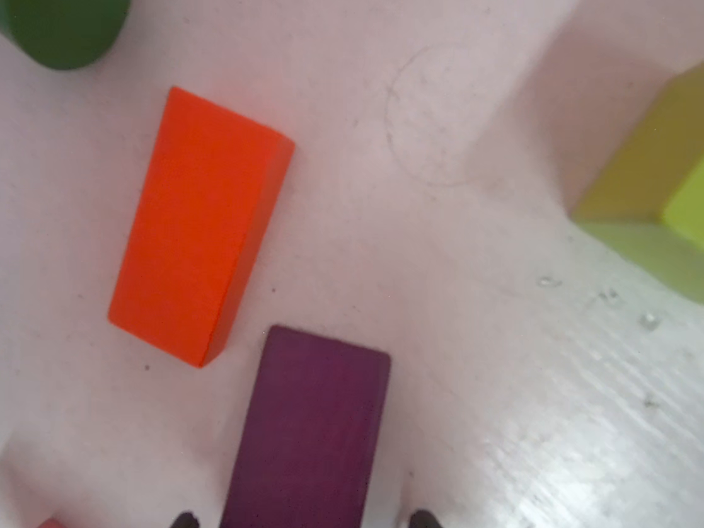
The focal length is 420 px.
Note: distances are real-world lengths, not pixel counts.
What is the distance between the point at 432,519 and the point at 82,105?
122mm

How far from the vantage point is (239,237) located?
0.292ft

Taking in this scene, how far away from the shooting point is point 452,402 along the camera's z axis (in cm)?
10.0

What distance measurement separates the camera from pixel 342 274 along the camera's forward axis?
0.100 metres

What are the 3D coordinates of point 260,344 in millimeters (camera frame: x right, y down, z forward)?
(-23, 19, 103)

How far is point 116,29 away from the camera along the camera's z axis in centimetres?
9.7

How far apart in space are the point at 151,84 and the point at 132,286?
0.046 metres

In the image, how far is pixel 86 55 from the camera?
0.307 ft

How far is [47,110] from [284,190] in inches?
2.59

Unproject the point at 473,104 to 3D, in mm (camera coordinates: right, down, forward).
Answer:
(24, -30, 94)

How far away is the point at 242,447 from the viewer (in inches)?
3.61

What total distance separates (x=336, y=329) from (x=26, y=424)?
98 mm

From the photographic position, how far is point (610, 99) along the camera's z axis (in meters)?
0.091

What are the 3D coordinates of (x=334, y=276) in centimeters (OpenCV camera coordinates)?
(-0.5, 0.3, 10.0)

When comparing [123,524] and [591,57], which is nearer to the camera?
[591,57]

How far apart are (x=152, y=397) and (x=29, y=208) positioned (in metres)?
0.058

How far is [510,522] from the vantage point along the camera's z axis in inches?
3.98

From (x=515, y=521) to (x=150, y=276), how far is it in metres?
0.100

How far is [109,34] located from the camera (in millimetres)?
95
